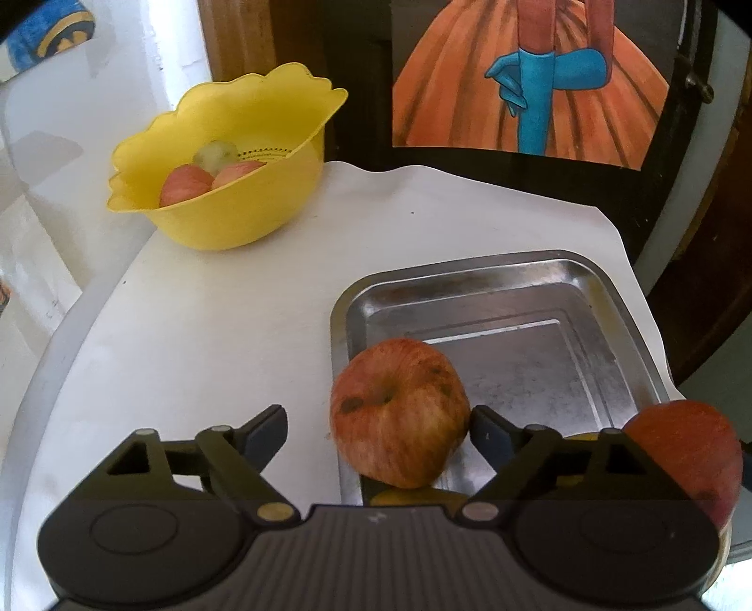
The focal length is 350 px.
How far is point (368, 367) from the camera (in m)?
0.136
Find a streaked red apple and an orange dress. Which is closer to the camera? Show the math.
Streaked red apple: pixel (400, 406), depth ≈ 12.3 cm
Orange dress: pixel (445, 102), depth ≈ 50.5 cm
Compare the depths: 12.3 < 50.5
Answer: streaked red apple
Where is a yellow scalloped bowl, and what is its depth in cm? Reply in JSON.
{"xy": [275, 115], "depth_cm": 29.5}
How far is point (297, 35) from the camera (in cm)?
30.3
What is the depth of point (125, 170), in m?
0.232
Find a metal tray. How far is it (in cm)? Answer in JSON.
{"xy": [541, 340], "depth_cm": 21.2}
